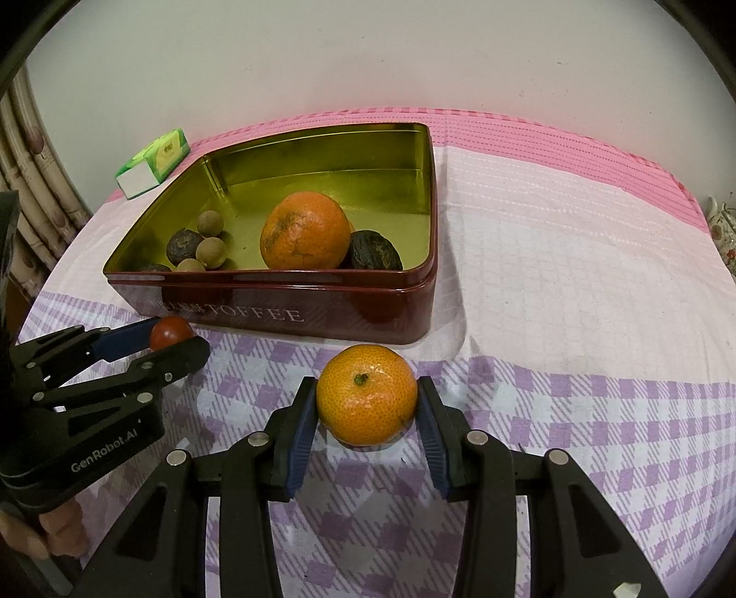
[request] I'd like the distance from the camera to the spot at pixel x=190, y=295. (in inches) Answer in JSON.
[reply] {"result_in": 5.4}
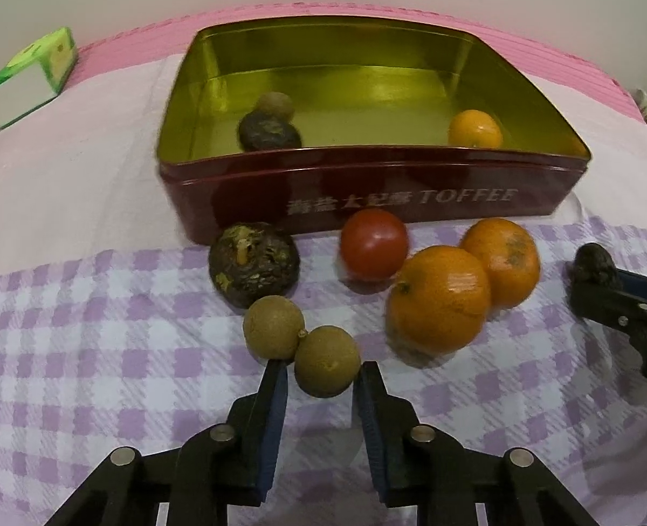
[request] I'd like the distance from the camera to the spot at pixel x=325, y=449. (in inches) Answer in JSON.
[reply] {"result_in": 4.4}
